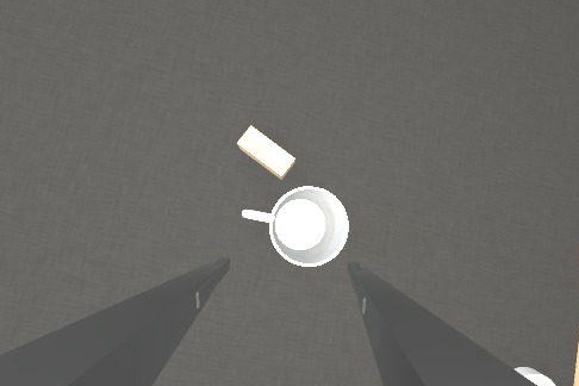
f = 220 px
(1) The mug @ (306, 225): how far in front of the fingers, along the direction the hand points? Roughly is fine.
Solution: About 21 cm
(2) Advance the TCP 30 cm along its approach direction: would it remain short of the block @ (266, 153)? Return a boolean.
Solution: False
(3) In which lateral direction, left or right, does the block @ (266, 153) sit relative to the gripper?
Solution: Left
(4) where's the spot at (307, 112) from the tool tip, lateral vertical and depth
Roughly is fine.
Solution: Right by 1 cm, up by 15 cm, forward by 25 cm
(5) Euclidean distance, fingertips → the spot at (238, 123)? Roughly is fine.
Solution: About 28 cm
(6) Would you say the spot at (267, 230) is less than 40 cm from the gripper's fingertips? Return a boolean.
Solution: True
